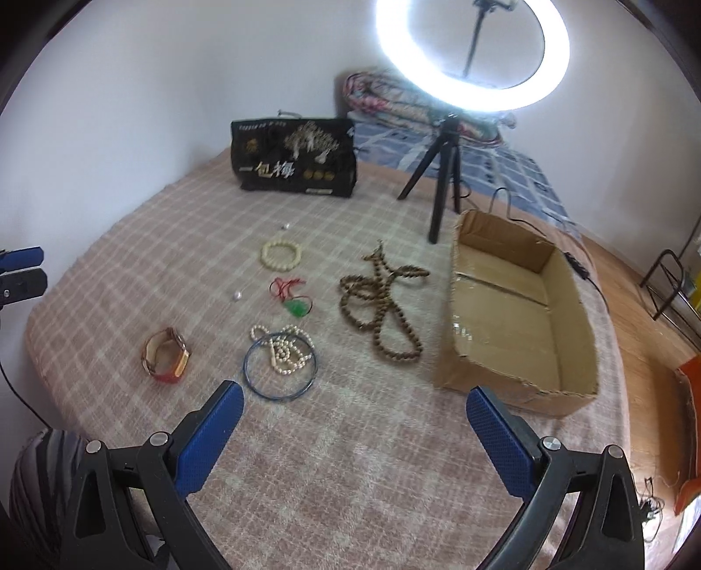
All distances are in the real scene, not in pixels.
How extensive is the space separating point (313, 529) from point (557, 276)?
1.368 ft

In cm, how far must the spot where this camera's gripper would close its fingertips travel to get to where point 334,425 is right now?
10.3

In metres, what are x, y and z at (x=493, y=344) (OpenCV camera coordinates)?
(0.153, 0.043, 0.262)

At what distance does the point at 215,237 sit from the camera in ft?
1.183

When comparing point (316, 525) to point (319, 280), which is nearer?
point (316, 525)

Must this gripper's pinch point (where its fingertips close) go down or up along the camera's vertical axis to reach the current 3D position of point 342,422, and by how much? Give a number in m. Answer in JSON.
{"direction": "down", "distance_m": 0.062}

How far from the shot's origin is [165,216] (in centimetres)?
40.1

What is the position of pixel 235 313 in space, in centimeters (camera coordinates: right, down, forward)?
(-12.8, 0.9, 27.7)

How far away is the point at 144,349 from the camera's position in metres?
0.220

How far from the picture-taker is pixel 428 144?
0.849m

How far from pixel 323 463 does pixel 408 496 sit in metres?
0.073

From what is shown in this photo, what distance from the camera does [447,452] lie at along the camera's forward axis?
194 millimetres

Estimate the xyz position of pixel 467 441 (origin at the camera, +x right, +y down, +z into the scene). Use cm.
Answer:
(10.1, 12.0, 20.1)

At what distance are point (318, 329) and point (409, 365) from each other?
0.097 meters

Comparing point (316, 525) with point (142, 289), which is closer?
point (316, 525)

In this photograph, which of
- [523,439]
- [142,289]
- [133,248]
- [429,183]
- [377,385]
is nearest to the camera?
[523,439]

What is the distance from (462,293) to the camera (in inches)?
12.20

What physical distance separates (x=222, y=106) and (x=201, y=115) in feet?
0.249

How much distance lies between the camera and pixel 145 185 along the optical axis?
0.431 metres

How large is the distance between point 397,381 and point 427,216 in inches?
12.44

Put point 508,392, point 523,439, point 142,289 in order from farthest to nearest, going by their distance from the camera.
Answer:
point 142,289 > point 508,392 > point 523,439

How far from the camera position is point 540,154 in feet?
3.673

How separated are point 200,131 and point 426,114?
886 mm

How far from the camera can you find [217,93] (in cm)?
47.4

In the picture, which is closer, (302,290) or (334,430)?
(334,430)

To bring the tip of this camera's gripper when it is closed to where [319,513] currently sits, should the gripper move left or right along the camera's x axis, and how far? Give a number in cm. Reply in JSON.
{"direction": "left", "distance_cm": 2.6}

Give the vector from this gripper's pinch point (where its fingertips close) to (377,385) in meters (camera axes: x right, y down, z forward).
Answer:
(0.021, 0.036, 0.106)
